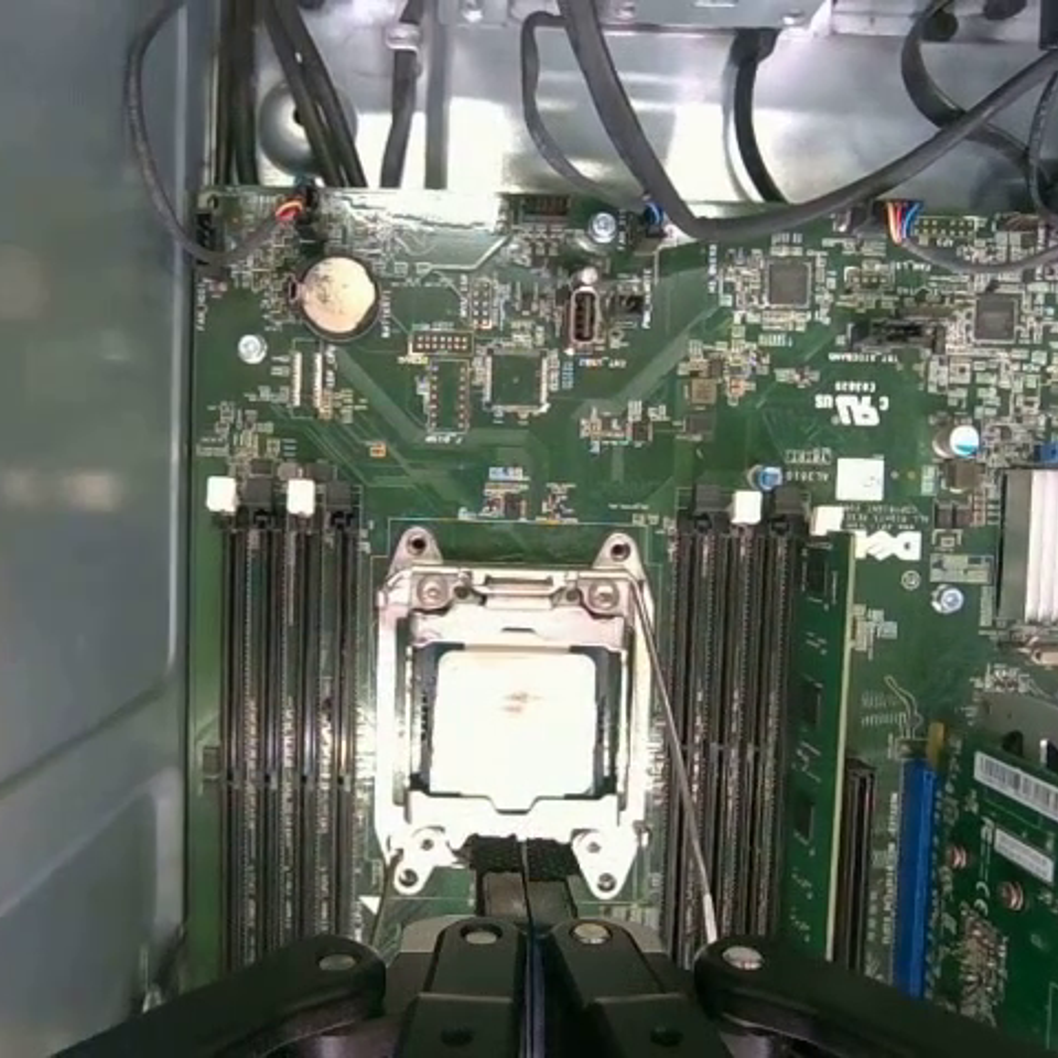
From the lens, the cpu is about 0.239 m away.
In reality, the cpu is 0.046 m wide.
